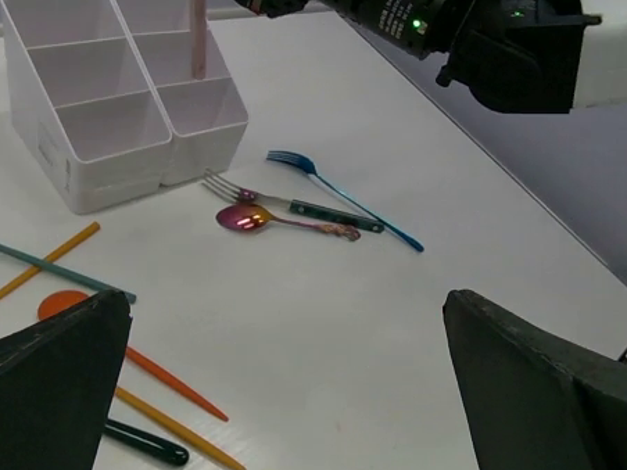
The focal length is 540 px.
1. Determine how far the end effector tips are from the yellow-orange stick @ 95,226. Use cm. Answer in a sentence.
I estimate 38.7 cm.
2. From the jaws, how far left or right is the teal stick @ 22,257 in cm? Tell me briefly.
22.6 cm left or so.
